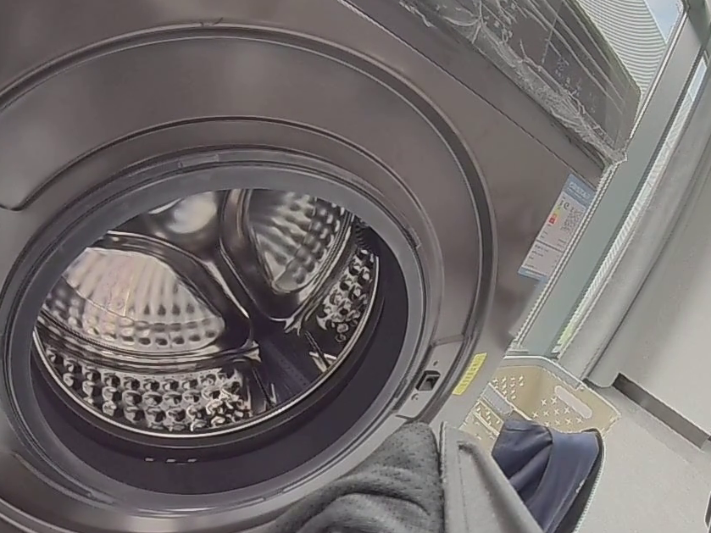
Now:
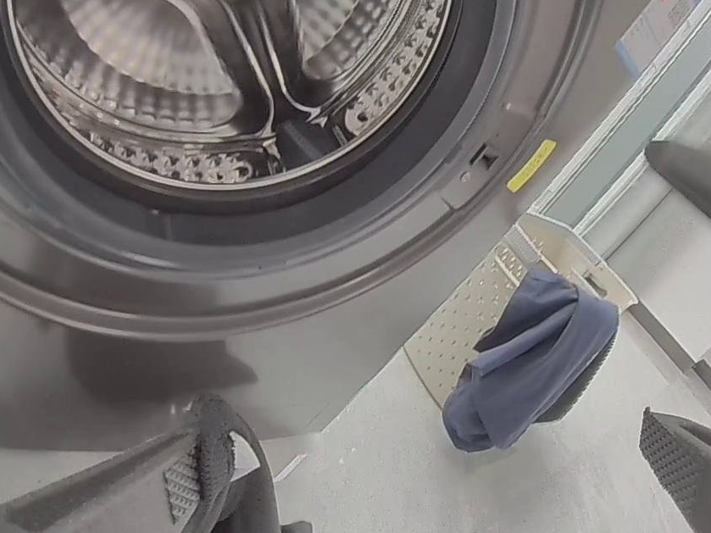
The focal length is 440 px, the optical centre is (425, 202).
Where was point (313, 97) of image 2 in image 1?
[285, 308]
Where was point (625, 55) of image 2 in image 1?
[531, 273]
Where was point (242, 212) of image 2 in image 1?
[245, 450]
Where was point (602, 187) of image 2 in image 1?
[580, 289]
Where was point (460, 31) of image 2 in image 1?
[387, 292]
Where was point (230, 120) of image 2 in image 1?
[217, 339]
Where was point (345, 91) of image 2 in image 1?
[311, 300]
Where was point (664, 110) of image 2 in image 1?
[623, 204]
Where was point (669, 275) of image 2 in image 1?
[664, 357]
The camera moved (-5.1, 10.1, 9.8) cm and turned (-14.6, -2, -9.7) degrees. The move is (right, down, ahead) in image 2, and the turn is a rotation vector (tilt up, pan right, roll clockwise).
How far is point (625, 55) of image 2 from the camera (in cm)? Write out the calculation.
In image 1: (531, 273)
Lens distortion: too large to triangulate
Estimated depth: about 33.8 cm
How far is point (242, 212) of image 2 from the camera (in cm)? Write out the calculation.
In image 1: (245, 450)
Lens distortion: too large to triangulate
Estimated depth: about 33.5 cm
